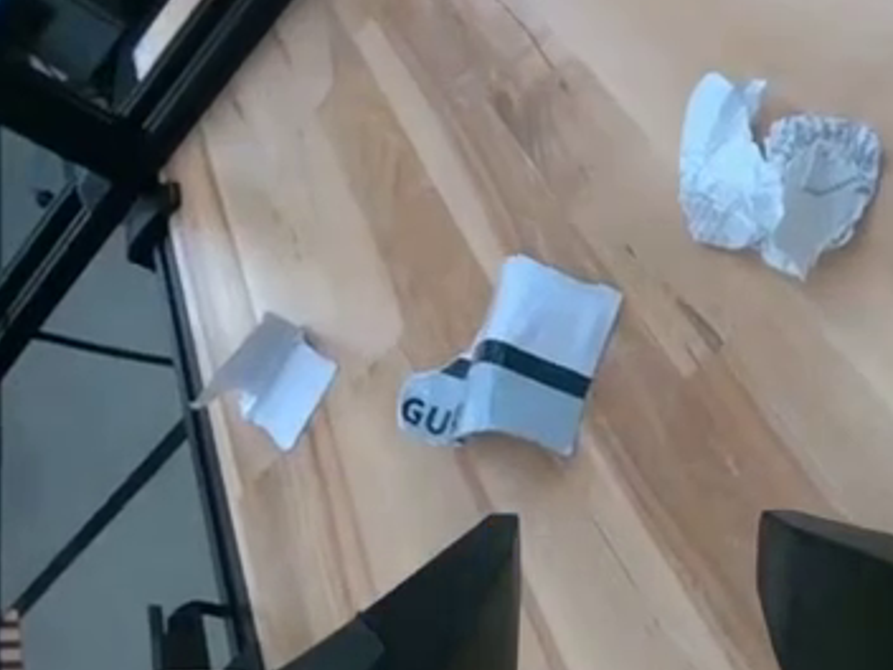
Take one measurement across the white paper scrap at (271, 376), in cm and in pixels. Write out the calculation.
True span ≈ 5.6 cm
Edges: (246, 420), (300, 328)
Span in the image = √((300 − 246)² + (420 − 328)²) = 107 px
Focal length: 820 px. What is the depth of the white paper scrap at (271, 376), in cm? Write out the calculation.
Distance from the camera = focal length × true span ÷ span in the image = 820 × 5.6 ÷ 107 = 42.9 cm
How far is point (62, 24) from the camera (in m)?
2.240
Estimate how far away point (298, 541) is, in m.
0.377
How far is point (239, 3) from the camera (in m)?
0.552
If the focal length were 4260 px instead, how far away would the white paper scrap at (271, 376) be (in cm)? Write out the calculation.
Distance from the camera = focal length × true span ÷ span in the image = 4260 × 5.6 ÷ 107 = 223.0 cm
